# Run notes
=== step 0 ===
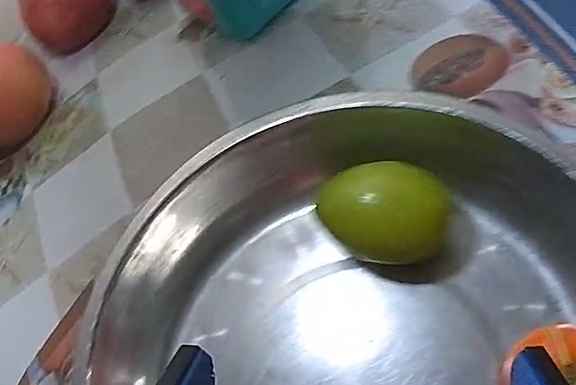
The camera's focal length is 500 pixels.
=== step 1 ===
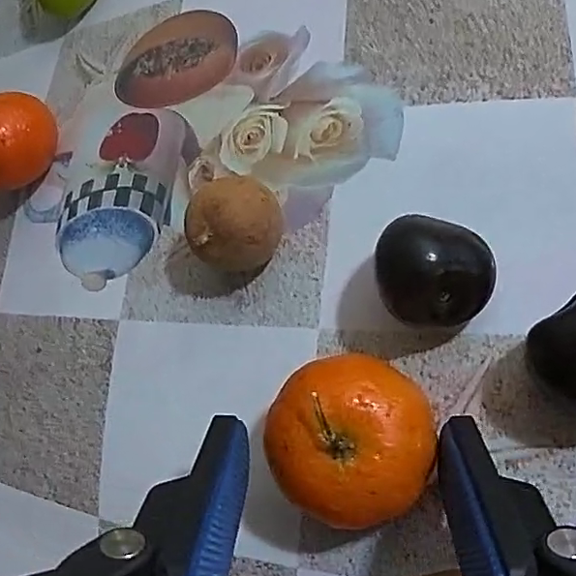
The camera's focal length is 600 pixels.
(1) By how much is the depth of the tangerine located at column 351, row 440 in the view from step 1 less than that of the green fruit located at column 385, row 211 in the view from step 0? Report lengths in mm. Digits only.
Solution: 71
